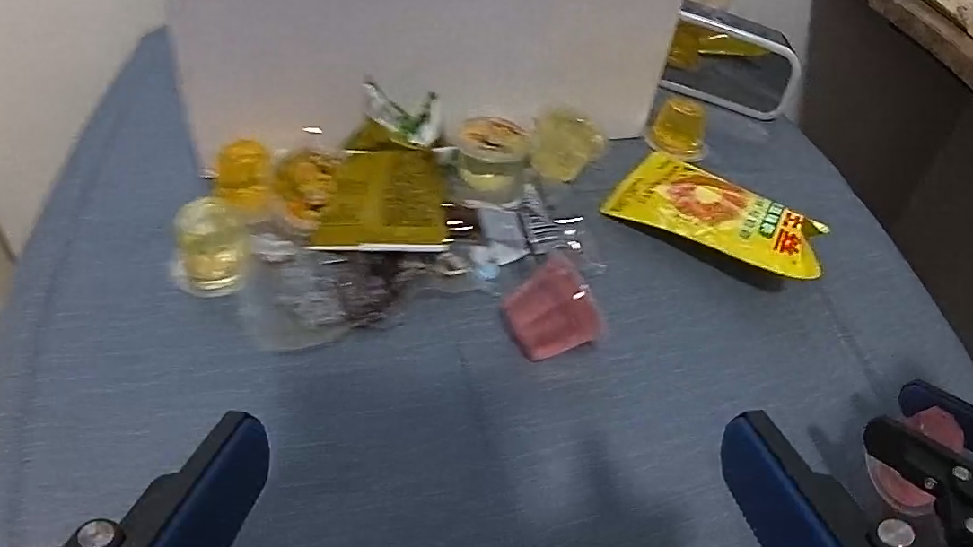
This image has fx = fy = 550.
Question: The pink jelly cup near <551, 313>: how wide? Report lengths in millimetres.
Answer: 38 millimetres

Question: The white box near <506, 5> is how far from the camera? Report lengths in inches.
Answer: About 10.5 inches from the camera.

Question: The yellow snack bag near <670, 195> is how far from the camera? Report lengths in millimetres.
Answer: Depth: 306 millimetres.

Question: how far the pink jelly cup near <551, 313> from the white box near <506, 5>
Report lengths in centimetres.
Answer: About 15.9 centimetres, straight-line.

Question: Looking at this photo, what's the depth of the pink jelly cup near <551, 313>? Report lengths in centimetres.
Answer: The camera is 23.4 centimetres from the pink jelly cup near <551, 313>.

